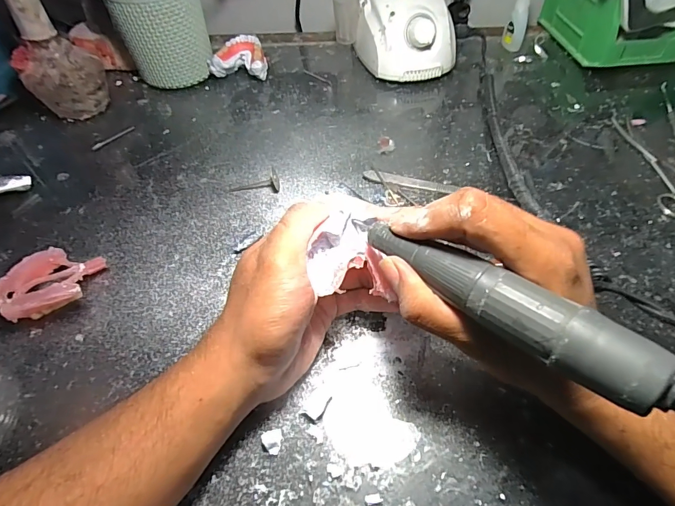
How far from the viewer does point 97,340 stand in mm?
284

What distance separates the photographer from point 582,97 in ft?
1.483

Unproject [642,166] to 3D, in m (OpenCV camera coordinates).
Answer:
(0.300, -0.085, 0.374)

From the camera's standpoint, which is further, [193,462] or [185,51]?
[185,51]

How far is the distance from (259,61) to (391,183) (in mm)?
238

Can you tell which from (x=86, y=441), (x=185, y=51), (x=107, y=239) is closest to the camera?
(x=86, y=441)

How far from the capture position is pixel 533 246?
0.168m

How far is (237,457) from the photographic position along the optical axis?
234mm

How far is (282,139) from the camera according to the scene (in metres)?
0.418

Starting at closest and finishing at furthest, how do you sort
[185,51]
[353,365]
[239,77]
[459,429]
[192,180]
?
[459,429] < [353,365] < [192,180] < [185,51] < [239,77]

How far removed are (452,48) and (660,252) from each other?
312 mm

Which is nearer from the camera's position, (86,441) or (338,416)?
(86,441)

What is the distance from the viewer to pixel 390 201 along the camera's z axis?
353mm

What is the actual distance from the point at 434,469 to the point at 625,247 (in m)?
0.240

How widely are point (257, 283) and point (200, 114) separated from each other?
12.45 inches

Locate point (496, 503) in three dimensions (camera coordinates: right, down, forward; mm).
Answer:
(88, 137, 213)

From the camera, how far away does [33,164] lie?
15.85 inches

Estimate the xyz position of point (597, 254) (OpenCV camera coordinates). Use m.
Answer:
(0.212, 0.001, 0.313)

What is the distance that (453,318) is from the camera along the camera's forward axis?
188 millimetres

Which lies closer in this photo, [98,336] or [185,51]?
[98,336]

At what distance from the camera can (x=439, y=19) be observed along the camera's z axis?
0.444 m

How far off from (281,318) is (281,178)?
207 millimetres

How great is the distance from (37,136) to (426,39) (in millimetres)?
430
